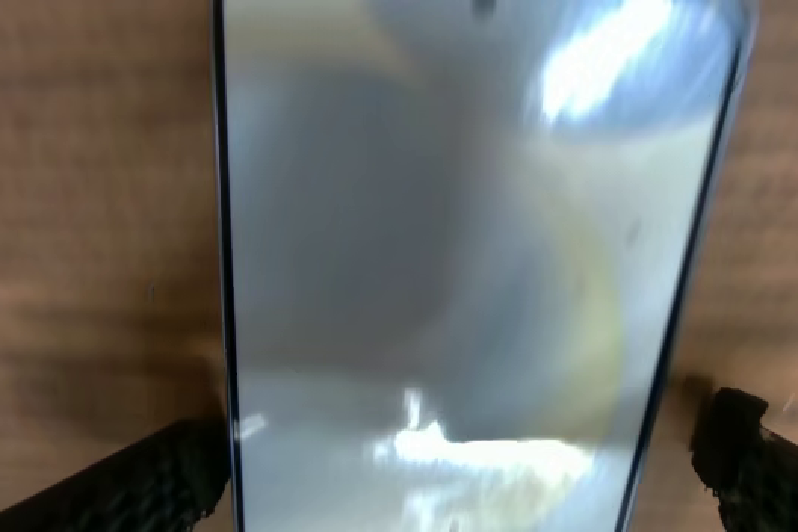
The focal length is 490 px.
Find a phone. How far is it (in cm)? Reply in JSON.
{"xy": [472, 142], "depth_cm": 7.2}
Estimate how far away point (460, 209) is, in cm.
7.5
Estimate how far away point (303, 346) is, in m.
0.084
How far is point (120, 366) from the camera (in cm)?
9.2
